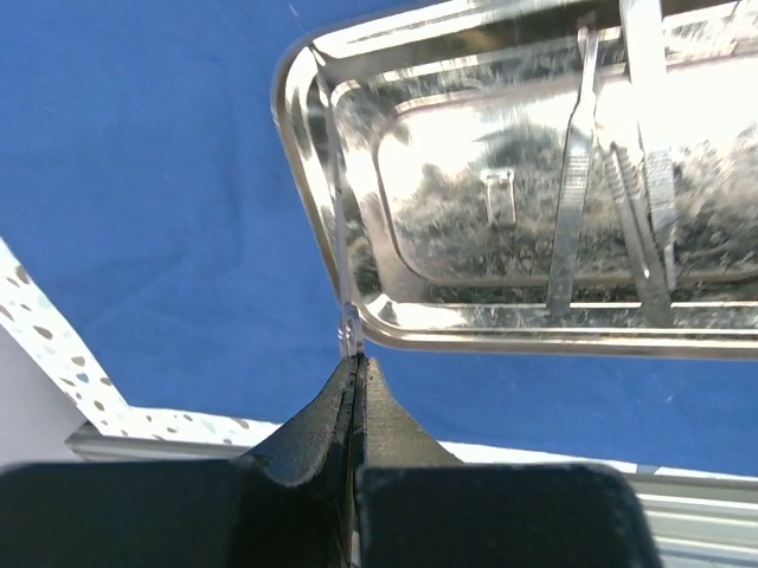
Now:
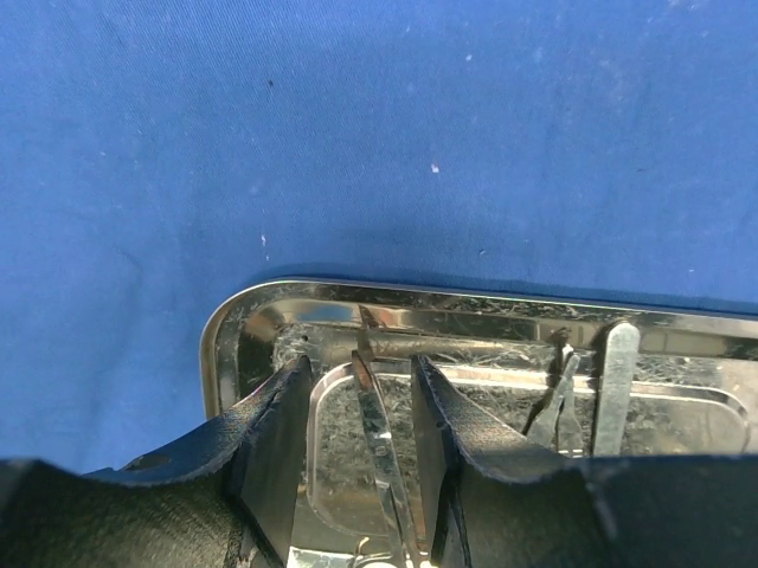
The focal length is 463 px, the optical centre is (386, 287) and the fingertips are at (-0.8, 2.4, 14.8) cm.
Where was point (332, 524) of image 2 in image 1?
[422, 275]
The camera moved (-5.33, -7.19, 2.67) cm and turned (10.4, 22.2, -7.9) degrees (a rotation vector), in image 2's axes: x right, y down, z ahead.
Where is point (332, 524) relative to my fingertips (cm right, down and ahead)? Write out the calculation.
Match in image 1: (422, 275)
Lens distortion: small
With the camera's turn undone = (422, 275) rotated by (-10.4, -22.2, 7.9) degrees = (232, 354)
Disparity in y = 354 − 524 = -170 px
Pixels from centre = 354 − 287 = 67 px
Depth = (focal length × move down − pixels from centre × move ahead) ÷ disparity = (463 × (-7.19) − 67 × 2.67) ÷ (-170) = (-3328.97 − 178.89) ÷ (-170) = -3507.86 ÷ (-170) = 20.6 cm
Right of the camera = (x − centre x) × depth ÷ focal length = (332 − 386) × 20.6 ÷ 463 = -2.4 cm
Down from the camera = (y − centre y) × depth ÷ focal length = (524 − 287) × 20.6 ÷ 463 = 10.5 cm
Offset = (right, down, depth) − fingertips = (-2.4, 10.5, 20.6) − (-0.8, 2.4, 14.8) = (-1.6, 8.1, 5.8) cm
Between the fingers? no
